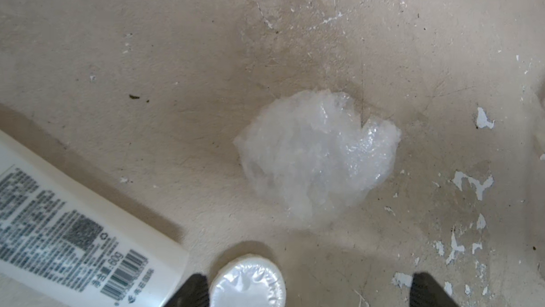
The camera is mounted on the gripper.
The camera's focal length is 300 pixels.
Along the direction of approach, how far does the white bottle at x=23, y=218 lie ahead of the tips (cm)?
about 3.1 cm
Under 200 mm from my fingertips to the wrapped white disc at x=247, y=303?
yep
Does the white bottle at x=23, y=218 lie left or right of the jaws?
left
